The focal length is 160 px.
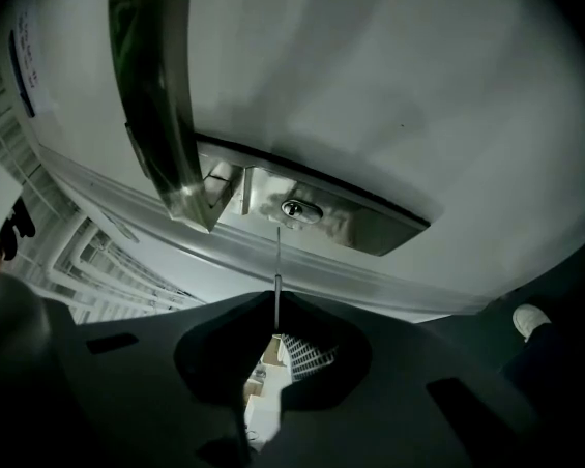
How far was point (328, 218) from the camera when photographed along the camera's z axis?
0.140m

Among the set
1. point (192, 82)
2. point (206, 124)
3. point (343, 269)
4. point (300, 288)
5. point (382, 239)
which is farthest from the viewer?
point (300, 288)

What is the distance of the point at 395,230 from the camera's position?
138 mm

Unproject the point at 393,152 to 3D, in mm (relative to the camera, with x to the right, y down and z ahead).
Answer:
(70, -53, 88)

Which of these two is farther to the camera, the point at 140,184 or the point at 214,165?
the point at 140,184

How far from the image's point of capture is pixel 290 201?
12.8cm

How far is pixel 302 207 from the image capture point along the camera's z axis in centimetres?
13.1

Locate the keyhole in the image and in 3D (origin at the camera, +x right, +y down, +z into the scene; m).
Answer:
(296, 209), at (0.004, -0.021, 0.133)

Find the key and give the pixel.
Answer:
[276, 283]

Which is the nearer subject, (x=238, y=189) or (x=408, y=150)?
(x=408, y=150)

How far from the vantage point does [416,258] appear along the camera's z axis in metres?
0.192

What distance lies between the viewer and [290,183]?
0.114 meters

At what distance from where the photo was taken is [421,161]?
0.087m

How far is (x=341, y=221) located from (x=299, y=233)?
0.059 meters

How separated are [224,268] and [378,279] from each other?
0.278m

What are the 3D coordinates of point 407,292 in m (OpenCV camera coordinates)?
(0.239, 0.125, 0.285)

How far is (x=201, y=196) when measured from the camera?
76 mm

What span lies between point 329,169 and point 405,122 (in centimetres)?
6.0

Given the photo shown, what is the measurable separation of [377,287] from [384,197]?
21.7 cm
